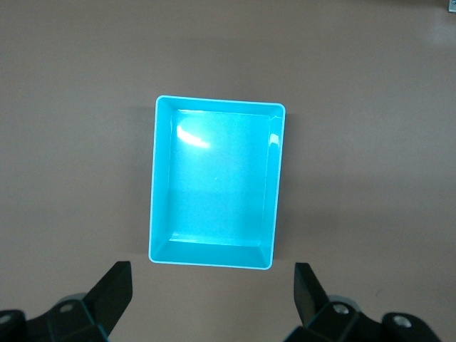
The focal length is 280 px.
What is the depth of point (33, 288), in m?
0.632
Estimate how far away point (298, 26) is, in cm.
59.8
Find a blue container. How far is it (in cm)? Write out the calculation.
Location: (217, 147)
Opposite edges: (210, 265), (221, 101)
Apparent size = √((221 − 210)² + (265 − 101)²) = 164 px
True size ≈ 32.6 cm
Depth = focal length × true size ÷ apparent size = 280 × 32.6 ÷ 164 = 55.7 cm
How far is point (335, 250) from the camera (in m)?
0.635
